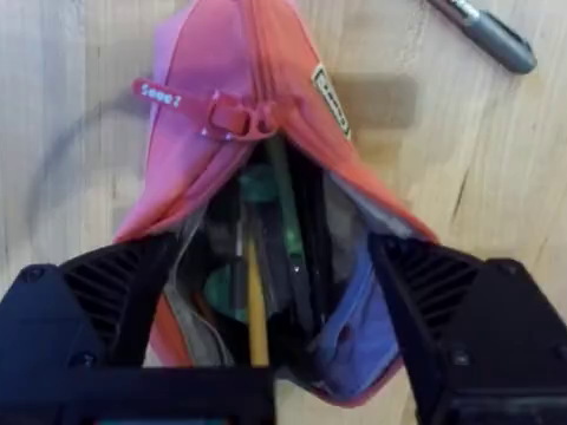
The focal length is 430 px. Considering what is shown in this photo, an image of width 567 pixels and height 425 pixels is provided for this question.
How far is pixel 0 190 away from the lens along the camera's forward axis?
246mm

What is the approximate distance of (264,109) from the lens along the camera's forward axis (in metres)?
0.19

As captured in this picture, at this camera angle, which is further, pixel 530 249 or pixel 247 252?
pixel 530 249

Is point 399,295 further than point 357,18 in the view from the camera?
No

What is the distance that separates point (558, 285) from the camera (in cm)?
30.2

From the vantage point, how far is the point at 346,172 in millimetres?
191

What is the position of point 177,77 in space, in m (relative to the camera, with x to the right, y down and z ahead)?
(-0.052, -0.066, 0.208)

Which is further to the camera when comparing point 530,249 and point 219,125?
point 530,249

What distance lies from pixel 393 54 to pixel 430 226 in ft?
0.35

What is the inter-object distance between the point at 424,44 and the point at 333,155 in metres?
0.10

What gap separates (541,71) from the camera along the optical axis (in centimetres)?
25.4

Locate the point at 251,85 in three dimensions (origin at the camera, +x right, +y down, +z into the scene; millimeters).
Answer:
(-14, -56, 190)

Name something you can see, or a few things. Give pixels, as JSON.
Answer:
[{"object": "bag", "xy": [239, 177]}, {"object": "small white label", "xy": [331, 97]}]

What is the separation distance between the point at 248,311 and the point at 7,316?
0.457 feet

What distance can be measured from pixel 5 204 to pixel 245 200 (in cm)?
14.6

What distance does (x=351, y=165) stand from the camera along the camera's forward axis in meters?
0.19

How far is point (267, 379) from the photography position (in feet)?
0.33

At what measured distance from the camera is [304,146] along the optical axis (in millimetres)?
192
